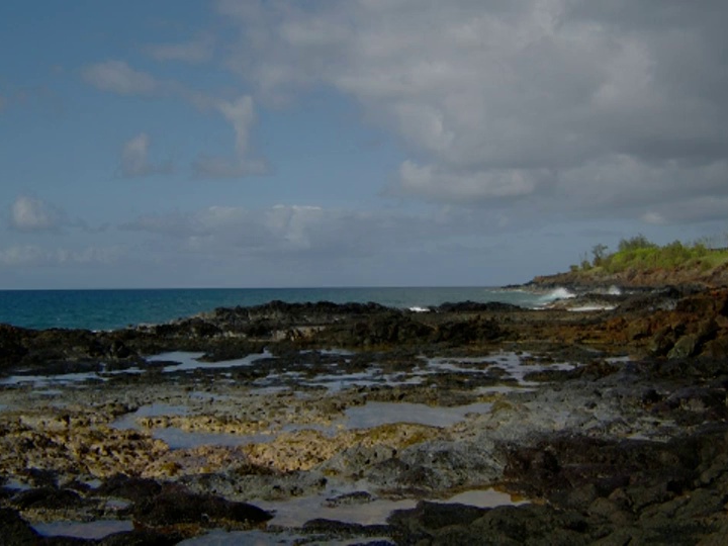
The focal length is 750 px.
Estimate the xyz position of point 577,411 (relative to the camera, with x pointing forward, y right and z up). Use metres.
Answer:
(13.96, 4.00, -2.58)

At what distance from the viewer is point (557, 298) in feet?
214

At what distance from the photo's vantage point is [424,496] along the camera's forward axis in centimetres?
933

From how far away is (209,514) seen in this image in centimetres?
841

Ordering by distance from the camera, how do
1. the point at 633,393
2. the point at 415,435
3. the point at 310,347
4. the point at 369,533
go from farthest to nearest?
the point at 310,347
the point at 633,393
the point at 415,435
the point at 369,533

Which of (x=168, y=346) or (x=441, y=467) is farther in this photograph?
(x=168, y=346)

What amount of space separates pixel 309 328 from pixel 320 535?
2917 centimetres

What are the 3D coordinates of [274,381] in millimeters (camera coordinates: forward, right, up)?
(20712, -2470, -3005)

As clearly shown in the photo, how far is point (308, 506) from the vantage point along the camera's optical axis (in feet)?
29.5

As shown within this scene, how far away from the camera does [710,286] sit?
5212cm

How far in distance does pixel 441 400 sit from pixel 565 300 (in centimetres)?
4473

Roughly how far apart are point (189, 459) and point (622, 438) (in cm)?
671

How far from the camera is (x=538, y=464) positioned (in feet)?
33.1

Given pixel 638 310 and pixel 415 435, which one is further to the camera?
pixel 638 310

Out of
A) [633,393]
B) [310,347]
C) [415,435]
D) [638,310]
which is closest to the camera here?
[415,435]

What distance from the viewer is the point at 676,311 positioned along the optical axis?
27609mm

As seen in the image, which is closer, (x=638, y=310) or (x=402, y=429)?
(x=402, y=429)

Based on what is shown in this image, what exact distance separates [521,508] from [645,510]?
1.28m

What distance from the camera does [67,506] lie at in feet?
29.3

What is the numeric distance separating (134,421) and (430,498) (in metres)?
7.46

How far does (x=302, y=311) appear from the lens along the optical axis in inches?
1878

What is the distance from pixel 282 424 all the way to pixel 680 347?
12.6 m

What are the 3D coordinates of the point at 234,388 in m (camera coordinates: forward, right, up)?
(19.53, -3.38, -3.02)
